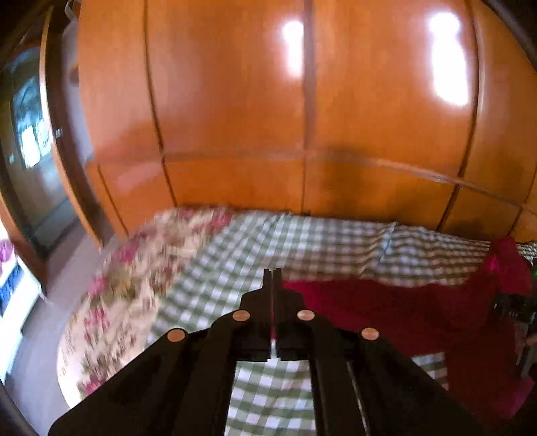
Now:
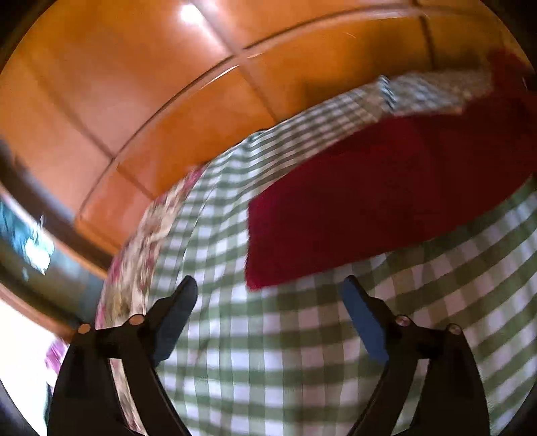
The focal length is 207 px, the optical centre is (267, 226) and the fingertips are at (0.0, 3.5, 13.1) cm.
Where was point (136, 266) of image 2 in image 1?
[151, 265]
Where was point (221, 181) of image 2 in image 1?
[246, 246]
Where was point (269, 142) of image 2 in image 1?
[290, 232]
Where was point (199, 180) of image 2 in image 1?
[227, 227]
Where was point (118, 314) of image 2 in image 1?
[124, 294]
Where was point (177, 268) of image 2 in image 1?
[192, 292]
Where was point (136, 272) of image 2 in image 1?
[151, 270]
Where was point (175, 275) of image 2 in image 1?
[189, 296]
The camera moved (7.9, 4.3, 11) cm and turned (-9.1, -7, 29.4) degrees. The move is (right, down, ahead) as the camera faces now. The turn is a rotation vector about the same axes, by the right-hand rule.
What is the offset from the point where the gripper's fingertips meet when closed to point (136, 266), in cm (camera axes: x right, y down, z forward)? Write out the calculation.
In image 1: (151, 265)
Lens distortion: too large to triangulate
Depth ≈ 27.2 cm
Right of the camera ≈ -20.5 cm
Down from the camera ≈ 6.3 cm
Offset = (right, down, depth) - fingertips = (-20.5, 6.3, 27.2) - (0.0, 3.5, 13.1) = (-20.5, 2.8, 14.1) cm
Would closing now pinch that exact spot? no
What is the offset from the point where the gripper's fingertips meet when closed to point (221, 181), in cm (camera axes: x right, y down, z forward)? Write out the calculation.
In image 1: (246, 246)
Lens distortion: small
With the camera's turn undone = (246, 246) rotated by (9.1, 7, -29.4) degrees = (275, 216)
Parallax in x = 275 - 221 = 54 px
Pixels from centre = 275 - 267 = 8 px
Depth = (focal length × move right - pixels from centre × move ahead) / parallax = (207 × 7.9 - 8 × 11) / 54 = (1635.3 - 88) / 54 = 1547.3 / 54 = 28.7 cm
Right of the camera ≈ -6.7 cm
Down from the camera ≈ -6.4 cm
Offset = (right, down, depth) - fingertips = (-6.7, -6.4, 28.7) - (0.0, 3.5, 13.1) = (-6.7, -9.9, 15.6) cm
Would closing now pinch that exact spot? no
